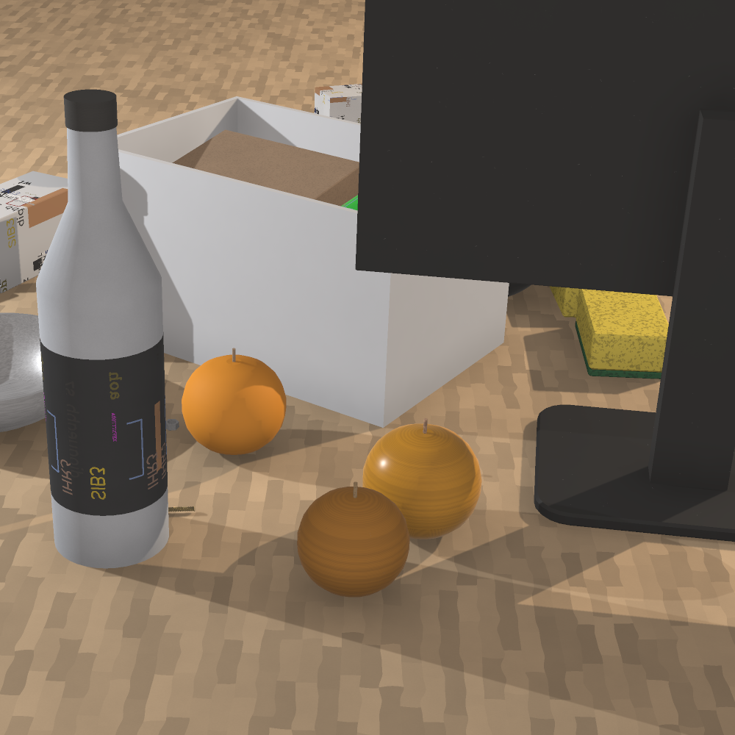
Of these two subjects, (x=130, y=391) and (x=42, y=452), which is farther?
(x=42, y=452)

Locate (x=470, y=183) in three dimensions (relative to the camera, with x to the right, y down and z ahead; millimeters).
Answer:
(71, -126, 956)

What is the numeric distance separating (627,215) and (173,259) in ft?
1.289

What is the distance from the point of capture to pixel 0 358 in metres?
1.138

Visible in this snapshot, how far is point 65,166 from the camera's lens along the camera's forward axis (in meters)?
1.642

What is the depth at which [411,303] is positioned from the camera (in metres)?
1.074

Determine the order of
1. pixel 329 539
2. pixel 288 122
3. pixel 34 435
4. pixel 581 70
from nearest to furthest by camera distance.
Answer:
pixel 329 539 → pixel 581 70 → pixel 34 435 → pixel 288 122

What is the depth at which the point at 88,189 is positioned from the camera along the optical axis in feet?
2.670

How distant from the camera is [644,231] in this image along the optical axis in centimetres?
95.5

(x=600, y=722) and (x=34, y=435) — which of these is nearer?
(x=600, y=722)

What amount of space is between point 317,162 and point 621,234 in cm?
32.0

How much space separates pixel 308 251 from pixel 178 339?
174mm

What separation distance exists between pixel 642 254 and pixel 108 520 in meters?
0.403

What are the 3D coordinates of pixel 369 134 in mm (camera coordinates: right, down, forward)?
(1, -159, 950)

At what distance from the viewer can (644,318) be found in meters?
1.203

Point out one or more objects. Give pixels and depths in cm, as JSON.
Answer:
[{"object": "bottle", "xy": [102, 358], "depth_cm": 83.8}]

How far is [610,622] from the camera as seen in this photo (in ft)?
2.858

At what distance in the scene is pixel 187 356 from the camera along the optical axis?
118.2cm
